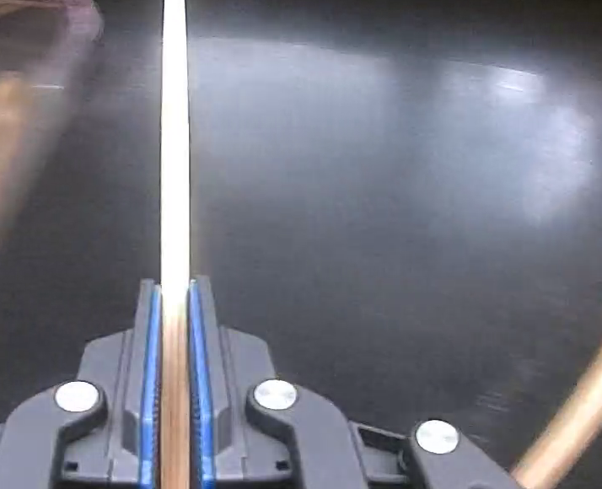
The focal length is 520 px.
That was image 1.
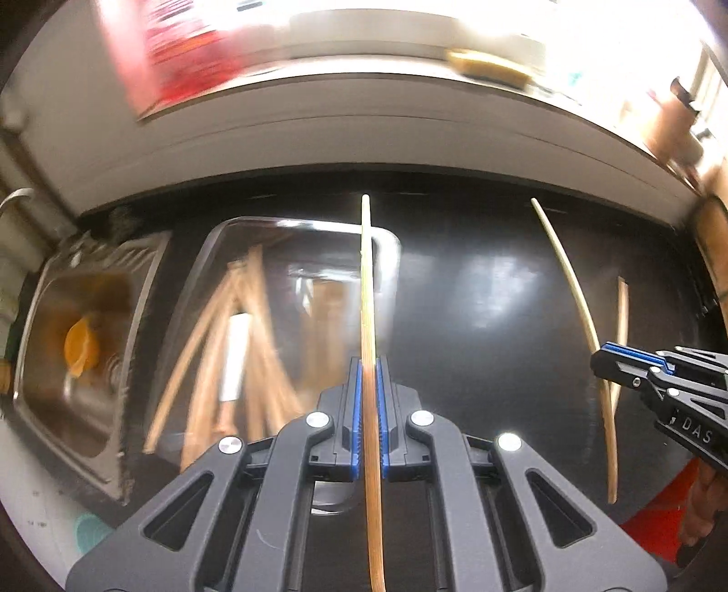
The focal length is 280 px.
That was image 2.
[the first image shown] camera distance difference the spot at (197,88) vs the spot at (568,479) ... 0.07m
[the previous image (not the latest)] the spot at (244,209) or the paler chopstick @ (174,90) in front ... the paler chopstick @ (174,90)
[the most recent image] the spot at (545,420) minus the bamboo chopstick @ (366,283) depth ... 0.09m
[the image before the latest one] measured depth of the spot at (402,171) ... 0.27m
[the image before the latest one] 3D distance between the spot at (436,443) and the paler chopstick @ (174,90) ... 0.11m
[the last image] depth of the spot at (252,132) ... 0.30m
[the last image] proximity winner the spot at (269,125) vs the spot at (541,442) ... the spot at (541,442)
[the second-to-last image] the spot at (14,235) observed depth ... 0.28m
